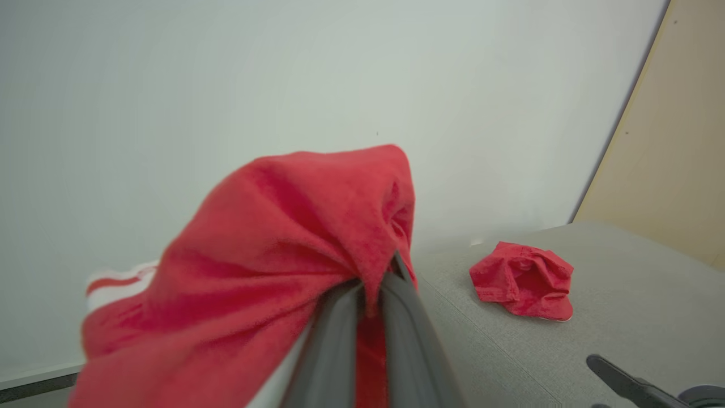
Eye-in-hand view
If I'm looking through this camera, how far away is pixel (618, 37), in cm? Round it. Close to 105 centimetres.
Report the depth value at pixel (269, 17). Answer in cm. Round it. That's 50 centimetres.
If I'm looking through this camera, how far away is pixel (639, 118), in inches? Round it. Looks like 48 inches.
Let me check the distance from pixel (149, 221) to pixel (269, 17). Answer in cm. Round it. I'd say 47 centimetres.
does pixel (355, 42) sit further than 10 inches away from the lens Yes.
